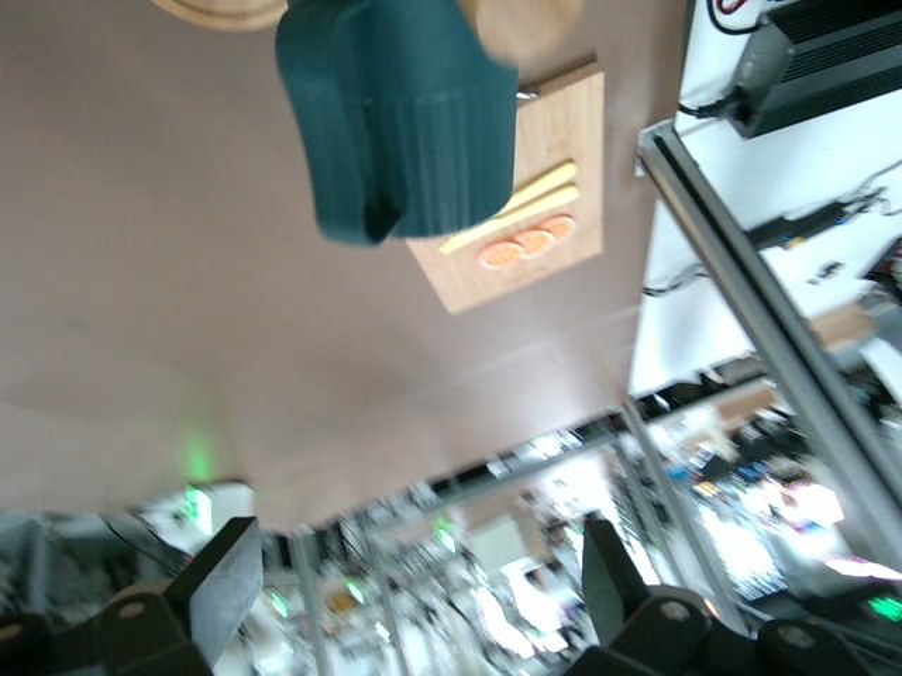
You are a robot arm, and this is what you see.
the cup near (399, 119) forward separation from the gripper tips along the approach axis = 2.3 centimetres
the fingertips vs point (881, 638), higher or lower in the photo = higher
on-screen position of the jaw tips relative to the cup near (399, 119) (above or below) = below
